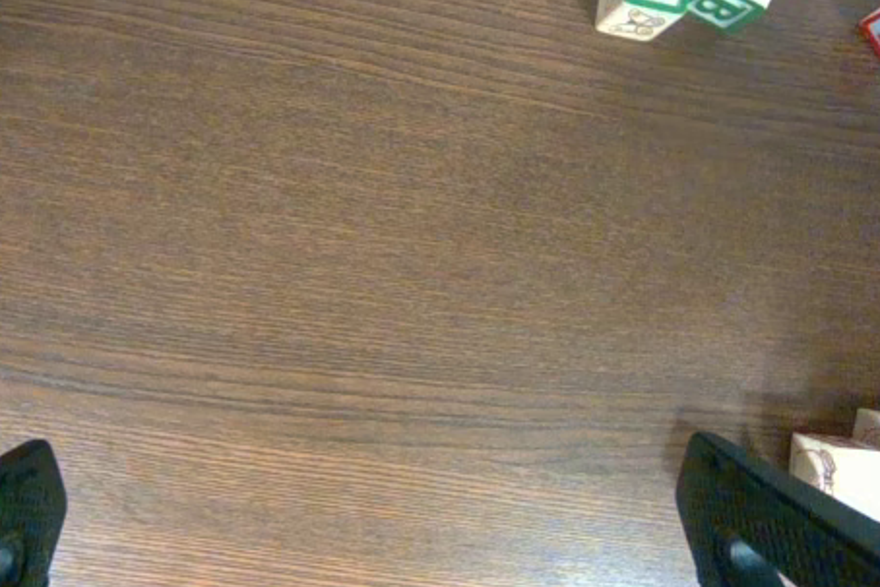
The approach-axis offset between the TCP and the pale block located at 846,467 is 0.131 meters.
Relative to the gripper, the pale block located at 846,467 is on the right.
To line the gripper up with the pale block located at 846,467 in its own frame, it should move 0.205 meters to the right and 0.132 meters down.
